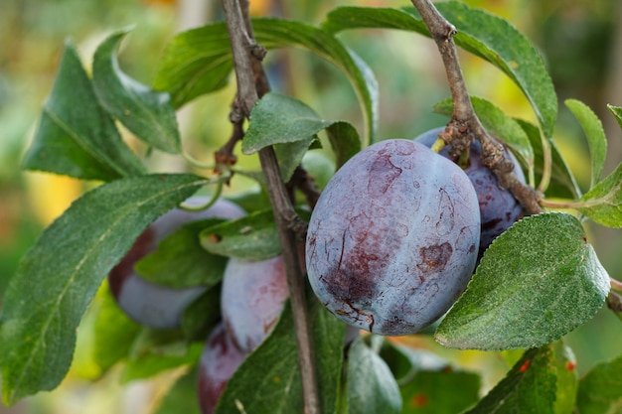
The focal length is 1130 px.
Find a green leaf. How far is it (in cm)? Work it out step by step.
Location: (215, 61)
Endpoints: (163, 57), (372, 72)
Size in pixels = √((372 − 163)² + (72 − 57)²) = 210 px
Actual size ≈ 6.5 cm
Depth = focal length × actual size ÷ size in pixels = 1130 × 6.5 ÷ 210 = 35.0 cm
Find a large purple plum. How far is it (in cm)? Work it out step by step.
Location: (393, 238)
Endpoints: (362, 328), (425, 147)
Size in pixels = √((425 − 362)² + (328 − 147)²) = 192 px
Actual size ≈ 4.4 cm
Depth = focal length × actual size ÷ size in pixels = 1130 × 4.4 ÷ 192 = 25.9 cm
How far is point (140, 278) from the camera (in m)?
0.36
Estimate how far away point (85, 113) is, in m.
0.36
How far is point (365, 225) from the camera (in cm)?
25.4
